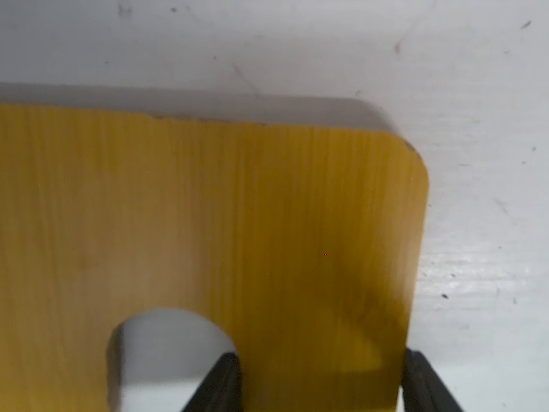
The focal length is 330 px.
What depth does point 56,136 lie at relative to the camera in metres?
0.082

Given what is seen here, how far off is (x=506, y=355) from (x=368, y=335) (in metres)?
0.052

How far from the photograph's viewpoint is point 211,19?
79mm

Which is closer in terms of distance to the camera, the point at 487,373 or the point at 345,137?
the point at 345,137

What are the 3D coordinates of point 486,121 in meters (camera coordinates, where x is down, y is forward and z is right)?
(-0.021, 0.078, 0.056)

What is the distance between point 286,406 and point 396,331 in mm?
37

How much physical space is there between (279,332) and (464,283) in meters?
0.056

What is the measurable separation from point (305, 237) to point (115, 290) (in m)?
0.049

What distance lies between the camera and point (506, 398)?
0.343 ft

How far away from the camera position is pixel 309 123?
3.30 inches

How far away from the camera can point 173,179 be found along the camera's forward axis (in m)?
0.081

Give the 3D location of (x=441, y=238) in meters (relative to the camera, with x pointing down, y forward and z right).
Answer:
(0.009, 0.090, 0.048)

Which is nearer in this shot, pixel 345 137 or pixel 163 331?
pixel 345 137

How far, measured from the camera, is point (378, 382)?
0.091 meters

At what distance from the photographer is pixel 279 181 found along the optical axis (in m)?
0.078

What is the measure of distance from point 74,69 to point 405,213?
0.086m

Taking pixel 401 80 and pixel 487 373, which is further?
pixel 487 373

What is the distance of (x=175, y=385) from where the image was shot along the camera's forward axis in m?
0.112

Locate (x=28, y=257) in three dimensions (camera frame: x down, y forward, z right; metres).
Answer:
(0.011, 0.092, -0.058)

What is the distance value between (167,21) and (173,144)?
0.090 feet

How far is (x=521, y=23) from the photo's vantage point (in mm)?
70
